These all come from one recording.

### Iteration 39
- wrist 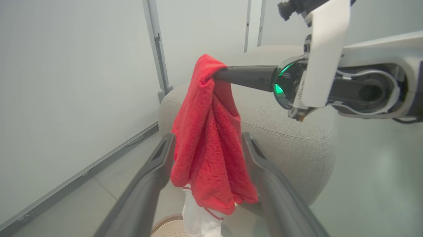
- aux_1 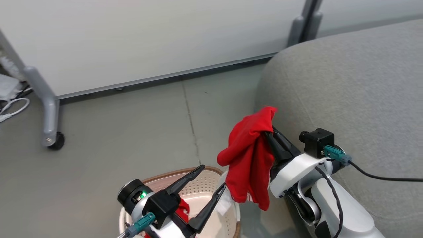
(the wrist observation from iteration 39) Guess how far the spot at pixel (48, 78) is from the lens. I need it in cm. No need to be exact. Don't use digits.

forty-nine centimetres


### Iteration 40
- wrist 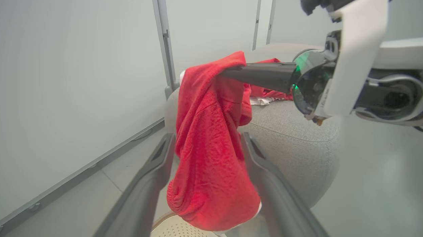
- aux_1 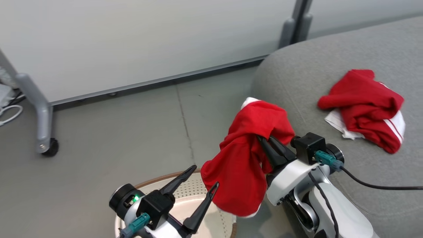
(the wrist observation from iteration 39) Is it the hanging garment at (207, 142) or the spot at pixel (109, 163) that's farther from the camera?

the spot at pixel (109, 163)

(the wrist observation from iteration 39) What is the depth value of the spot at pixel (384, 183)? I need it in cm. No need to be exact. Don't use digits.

sixty-three centimetres

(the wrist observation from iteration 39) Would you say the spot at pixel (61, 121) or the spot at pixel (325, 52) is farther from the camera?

the spot at pixel (61, 121)

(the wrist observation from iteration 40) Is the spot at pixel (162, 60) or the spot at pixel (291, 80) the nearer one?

the spot at pixel (291, 80)

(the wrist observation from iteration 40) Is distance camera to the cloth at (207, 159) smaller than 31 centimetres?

yes

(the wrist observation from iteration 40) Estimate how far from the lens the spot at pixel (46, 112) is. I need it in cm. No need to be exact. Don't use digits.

fifty-one centimetres

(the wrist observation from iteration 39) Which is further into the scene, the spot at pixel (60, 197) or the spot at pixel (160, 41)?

the spot at pixel (160, 41)

